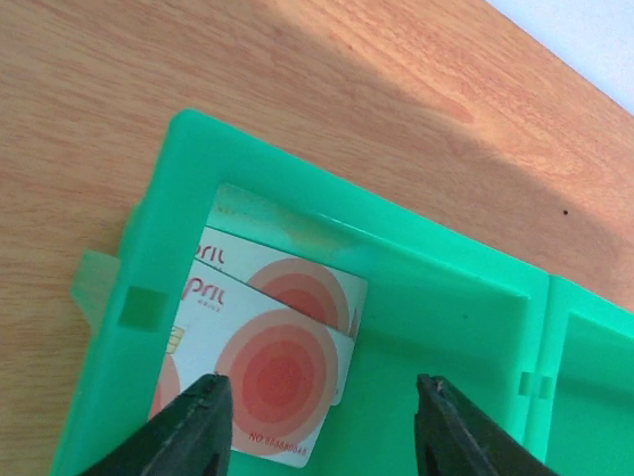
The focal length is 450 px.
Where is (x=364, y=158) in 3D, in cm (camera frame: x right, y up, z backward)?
(2.1, 3.5, -19.9)

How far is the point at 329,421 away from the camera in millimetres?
184

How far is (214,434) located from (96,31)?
12.6 cm

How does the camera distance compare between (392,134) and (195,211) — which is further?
(392,134)

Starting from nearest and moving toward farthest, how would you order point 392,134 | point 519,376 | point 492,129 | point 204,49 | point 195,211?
point 195,211
point 519,376
point 204,49
point 392,134
point 492,129

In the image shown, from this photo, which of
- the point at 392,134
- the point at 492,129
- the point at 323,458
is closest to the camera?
the point at 323,458

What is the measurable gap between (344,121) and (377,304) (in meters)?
0.079

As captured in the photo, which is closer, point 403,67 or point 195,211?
point 195,211

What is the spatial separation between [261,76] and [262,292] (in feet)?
0.268

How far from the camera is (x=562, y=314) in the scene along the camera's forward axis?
0.473 feet

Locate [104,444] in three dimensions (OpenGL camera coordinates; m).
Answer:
(-0.035, -0.034, -0.073)

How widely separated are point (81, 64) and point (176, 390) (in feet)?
0.353

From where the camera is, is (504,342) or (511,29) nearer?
(504,342)

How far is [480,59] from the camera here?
0.242m

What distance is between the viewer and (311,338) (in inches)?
6.91

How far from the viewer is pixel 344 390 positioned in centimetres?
18.8

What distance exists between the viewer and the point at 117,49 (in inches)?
5.64

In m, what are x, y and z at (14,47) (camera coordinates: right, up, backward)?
(-0.087, 0.055, -0.129)

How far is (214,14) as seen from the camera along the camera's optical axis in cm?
16.1

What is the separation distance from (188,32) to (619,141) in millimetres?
325

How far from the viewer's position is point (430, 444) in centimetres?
8.4

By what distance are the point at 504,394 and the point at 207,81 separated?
0.144 metres

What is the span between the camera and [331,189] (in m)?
0.101
